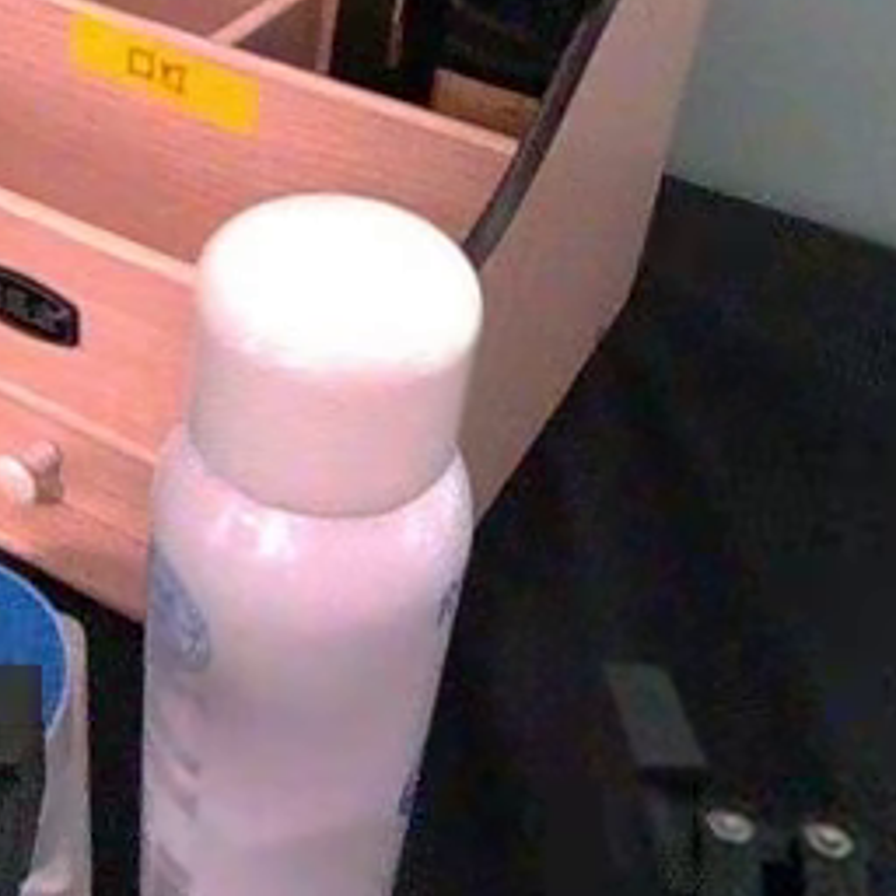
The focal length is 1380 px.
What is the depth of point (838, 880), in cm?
12.8
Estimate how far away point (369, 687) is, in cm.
18.1
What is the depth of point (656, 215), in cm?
45.1
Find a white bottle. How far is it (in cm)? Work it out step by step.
Position in the image: (309, 516)
Opposite edges: (152, 592), (453, 608)
Apparent size = sqrt((453 - 152)**2 + (608 - 592)**2) = 301 px
Real size ~ 4.0 cm
Distance = focal length * real size / apparent size = 1380 * 4.0 / 301 = 18.3 cm
